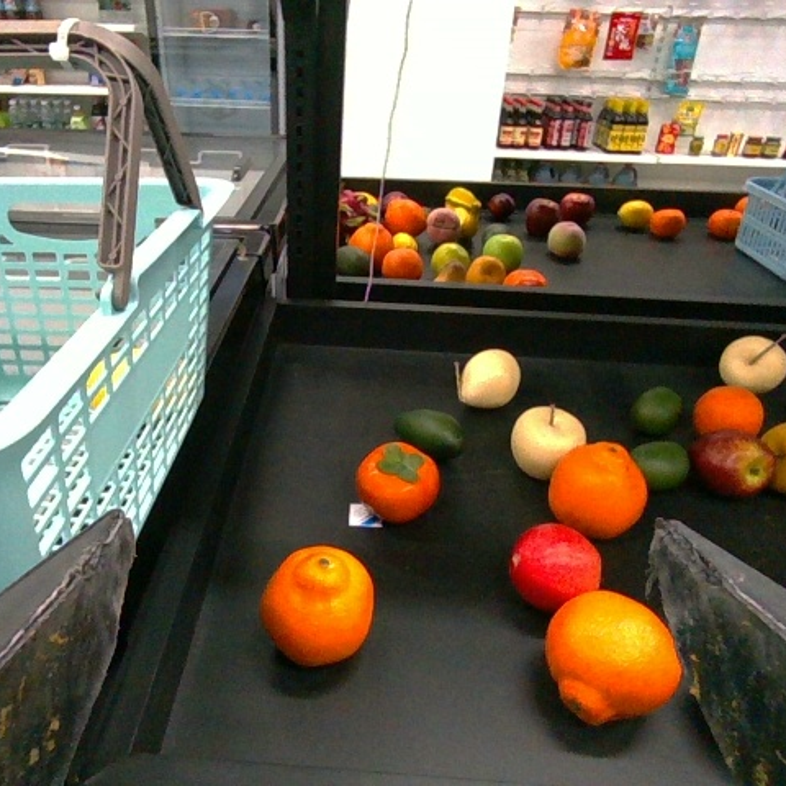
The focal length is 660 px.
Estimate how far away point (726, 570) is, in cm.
8.6
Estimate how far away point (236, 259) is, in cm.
93.7
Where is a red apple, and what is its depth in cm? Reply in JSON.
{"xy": [732, 462], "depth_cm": 71.9}
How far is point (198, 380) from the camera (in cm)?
54.3
